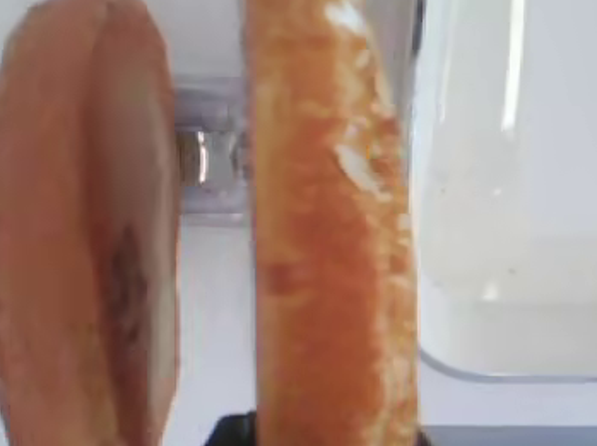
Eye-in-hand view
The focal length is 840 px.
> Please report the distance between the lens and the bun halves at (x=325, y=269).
8.7 cm
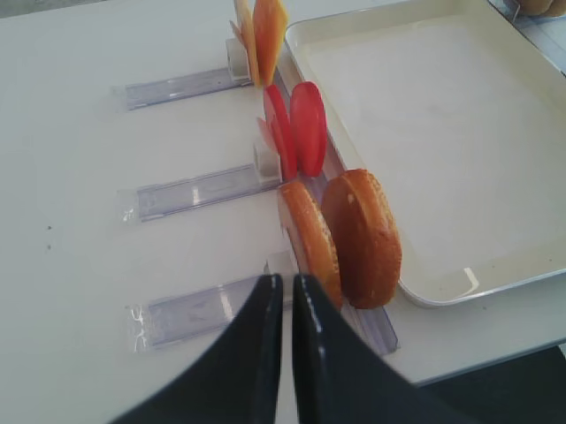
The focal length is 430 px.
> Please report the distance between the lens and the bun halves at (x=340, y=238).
30.2 cm
